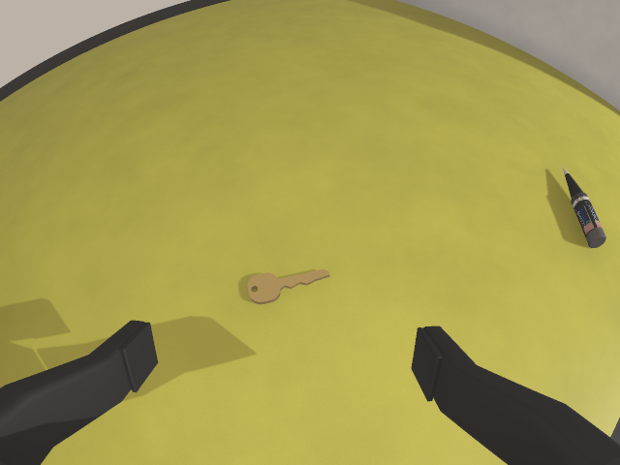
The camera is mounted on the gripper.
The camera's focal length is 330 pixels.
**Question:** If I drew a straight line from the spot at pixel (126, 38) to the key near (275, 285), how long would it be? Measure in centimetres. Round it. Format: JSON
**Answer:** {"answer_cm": 67}

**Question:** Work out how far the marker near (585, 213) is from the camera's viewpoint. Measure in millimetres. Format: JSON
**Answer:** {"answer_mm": 200}

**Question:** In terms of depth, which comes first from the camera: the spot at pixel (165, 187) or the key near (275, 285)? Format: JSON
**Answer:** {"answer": "key near (275, 285)"}

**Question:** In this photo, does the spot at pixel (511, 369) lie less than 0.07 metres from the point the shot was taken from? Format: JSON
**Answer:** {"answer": false}

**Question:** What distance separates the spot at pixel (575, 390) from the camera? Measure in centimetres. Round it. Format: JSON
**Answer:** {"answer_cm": 13}

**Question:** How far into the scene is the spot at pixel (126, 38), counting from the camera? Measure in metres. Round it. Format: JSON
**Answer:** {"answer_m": 0.53}

